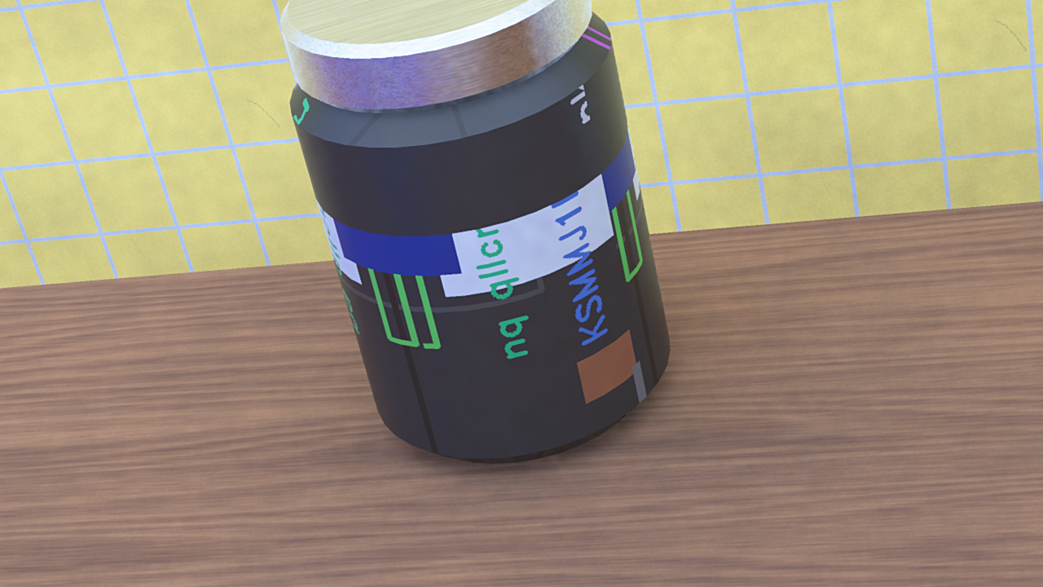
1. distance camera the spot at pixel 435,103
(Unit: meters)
0.383 meters
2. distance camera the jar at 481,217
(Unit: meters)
0.393 meters
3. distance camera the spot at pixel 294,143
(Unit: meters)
0.667 meters
